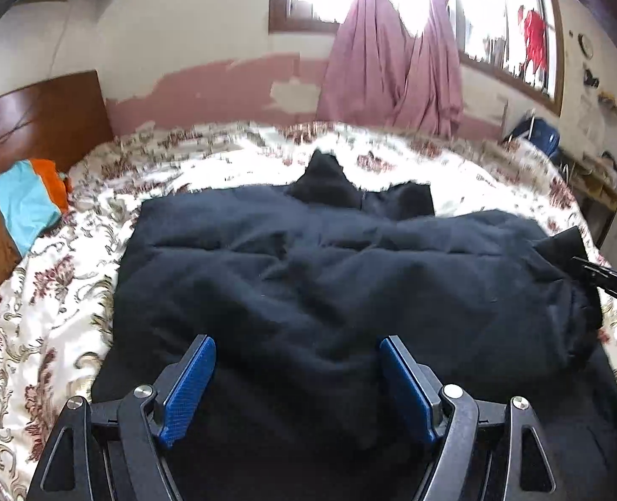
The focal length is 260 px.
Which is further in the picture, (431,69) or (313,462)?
(431,69)

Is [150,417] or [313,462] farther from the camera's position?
[313,462]

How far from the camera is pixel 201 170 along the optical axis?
458 mm

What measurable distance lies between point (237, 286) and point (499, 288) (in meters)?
0.161

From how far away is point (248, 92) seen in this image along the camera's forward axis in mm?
993

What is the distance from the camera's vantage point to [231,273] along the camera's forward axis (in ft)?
0.473

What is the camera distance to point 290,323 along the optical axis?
0.403 ft

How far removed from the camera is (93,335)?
144 mm

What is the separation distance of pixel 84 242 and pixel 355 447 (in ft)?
1.874

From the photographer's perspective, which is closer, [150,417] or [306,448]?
[150,417]

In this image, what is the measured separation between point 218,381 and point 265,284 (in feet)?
0.195

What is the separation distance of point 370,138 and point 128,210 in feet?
2.405

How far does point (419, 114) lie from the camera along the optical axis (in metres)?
0.974

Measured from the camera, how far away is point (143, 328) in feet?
0.385

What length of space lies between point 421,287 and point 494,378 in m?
0.066

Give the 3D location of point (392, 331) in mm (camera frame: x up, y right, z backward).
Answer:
(-40, 42, -121)

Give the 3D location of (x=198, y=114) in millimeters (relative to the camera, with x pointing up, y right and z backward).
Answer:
(654, -506, -1031)

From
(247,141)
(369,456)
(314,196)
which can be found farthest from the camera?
(247,141)

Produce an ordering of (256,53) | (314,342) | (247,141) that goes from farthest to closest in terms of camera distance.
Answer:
(256,53) → (247,141) → (314,342)

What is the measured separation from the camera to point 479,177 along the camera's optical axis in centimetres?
47.7

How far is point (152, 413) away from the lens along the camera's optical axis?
0.057 metres

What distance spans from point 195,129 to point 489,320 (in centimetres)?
102.1

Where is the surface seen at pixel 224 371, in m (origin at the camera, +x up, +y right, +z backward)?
(-0.057, -0.040, -0.110)
